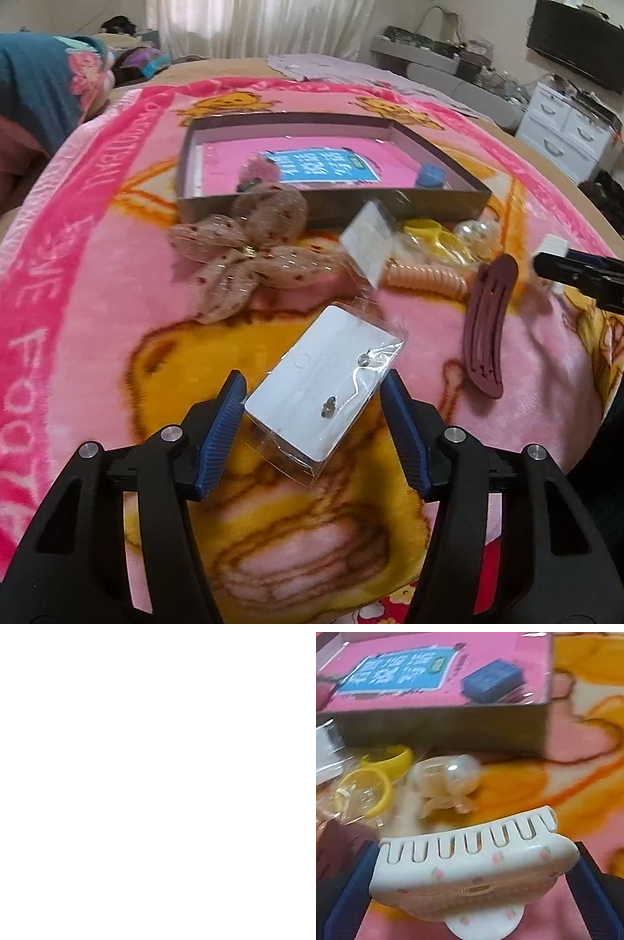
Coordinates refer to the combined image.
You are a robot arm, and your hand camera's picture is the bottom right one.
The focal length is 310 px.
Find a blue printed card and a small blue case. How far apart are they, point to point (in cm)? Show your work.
Blue printed card: pixel (400, 671), depth ≈ 30.6 cm
Small blue case: pixel (494, 682), depth ≈ 22.5 cm
Offset across the image ≈ 9.8 cm
Depth offset = 30.6 − 22.5 = 8.1 cm
Total distance = √(offset across the image² + depth offset²) = √(9.8² + 8.1²) = 12.7 cm
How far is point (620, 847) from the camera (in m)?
0.15
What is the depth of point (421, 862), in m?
0.10
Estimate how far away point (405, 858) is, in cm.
10.2
